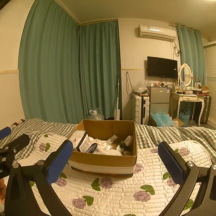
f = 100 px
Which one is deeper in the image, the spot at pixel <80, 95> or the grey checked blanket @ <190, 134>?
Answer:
The spot at pixel <80, 95>
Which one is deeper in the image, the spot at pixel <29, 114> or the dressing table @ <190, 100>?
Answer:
The dressing table @ <190, 100>
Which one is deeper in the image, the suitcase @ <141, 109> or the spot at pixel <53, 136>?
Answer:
The suitcase @ <141, 109>
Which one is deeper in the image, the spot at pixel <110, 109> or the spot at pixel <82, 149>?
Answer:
The spot at pixel <110, 109>
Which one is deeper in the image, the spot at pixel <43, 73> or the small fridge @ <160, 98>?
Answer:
The small fridge @ <160, 98>
